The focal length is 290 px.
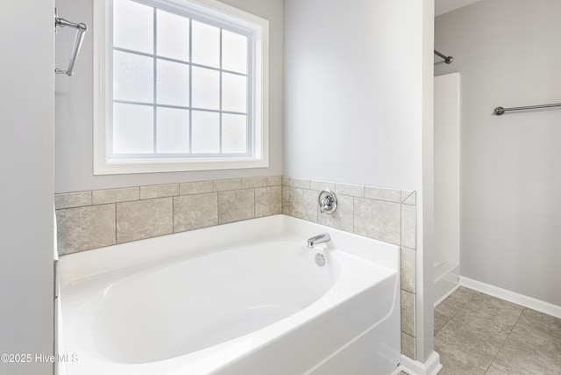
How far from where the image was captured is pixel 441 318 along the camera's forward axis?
2135 mm

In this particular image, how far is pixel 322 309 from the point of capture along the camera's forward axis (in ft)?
3.99

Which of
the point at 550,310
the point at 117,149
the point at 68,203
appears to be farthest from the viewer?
the point at 550,310

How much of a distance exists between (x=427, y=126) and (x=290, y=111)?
1.10m

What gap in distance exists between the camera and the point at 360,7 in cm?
177

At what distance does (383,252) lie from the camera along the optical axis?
66.6 inches

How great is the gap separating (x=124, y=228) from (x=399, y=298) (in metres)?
1.64

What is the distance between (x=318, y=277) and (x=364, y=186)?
0.67 metres

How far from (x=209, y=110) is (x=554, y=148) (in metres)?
2.57

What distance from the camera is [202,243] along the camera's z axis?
1.99 metres

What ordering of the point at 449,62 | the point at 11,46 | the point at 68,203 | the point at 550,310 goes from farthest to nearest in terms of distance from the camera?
the point at 449,62, the point at 550,310, the point at 68,203, the point at 11,46

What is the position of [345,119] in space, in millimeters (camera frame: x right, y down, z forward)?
(434, -448, 1902)

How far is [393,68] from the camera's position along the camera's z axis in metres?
1.62

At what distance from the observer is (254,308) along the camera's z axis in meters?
1.96

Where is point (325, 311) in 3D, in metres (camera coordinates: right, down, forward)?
(0.19, 0.52, 1.21)

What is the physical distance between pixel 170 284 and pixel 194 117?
45.2 inches

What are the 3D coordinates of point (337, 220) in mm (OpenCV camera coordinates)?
(393, 231, 1989)

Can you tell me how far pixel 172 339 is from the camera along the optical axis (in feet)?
5.29

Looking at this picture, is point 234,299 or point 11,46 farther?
point 234,299

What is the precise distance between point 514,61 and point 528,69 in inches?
4.6

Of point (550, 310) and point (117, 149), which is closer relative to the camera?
point (117, 149)

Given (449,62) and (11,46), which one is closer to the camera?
(11,46)

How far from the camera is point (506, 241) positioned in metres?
2.39
